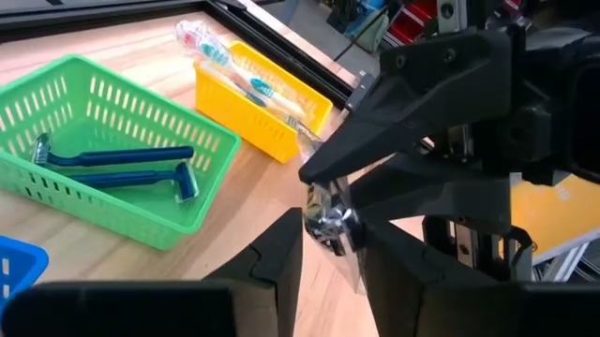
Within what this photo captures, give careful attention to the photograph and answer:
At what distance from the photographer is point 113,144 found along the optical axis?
27.4cm

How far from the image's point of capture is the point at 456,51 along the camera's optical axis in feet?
0.366

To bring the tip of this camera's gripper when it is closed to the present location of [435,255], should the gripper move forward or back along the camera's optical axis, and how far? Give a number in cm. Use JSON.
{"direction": "back", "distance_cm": 4.1}

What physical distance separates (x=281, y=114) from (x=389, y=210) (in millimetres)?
265

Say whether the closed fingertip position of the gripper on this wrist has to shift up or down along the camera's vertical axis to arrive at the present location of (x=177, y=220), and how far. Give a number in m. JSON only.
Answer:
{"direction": "down", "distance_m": 0.021}

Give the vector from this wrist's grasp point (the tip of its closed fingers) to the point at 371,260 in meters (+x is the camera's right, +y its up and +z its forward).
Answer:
(0.010, -0.006, -0.023)

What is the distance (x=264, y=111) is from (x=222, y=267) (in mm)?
274

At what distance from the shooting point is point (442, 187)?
0.407ft

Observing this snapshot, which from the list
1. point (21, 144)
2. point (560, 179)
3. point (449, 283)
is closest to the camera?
point (449, 283)

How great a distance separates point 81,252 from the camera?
207mm

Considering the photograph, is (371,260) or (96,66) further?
(96,66)

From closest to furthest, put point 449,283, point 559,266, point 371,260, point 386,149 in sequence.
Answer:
1. point 449,283
2. point 371,260
3. point 386,149
4. point 559,266

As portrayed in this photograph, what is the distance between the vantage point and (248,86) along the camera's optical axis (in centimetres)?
34.1

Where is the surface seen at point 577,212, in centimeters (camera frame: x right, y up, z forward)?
(34.5, -5.2, 37.8)

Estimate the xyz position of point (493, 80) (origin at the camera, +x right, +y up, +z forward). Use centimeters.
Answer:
(6.7, 3.2, 10.5)

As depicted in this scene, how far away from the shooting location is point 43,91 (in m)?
0.223

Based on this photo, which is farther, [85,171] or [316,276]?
[316,276]

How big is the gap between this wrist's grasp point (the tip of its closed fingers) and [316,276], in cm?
19.6

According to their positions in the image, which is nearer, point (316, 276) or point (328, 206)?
point (328, 206)

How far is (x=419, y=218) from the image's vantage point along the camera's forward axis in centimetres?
44.3

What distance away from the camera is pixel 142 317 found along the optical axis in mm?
36

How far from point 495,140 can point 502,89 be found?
0.034 m

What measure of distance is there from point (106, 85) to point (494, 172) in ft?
0.945

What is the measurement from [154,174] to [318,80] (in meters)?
0.360

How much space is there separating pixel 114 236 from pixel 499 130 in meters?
0.252

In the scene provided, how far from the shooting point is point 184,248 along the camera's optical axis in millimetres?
244

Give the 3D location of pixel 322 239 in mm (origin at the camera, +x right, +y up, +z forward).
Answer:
(6, -21, 95)
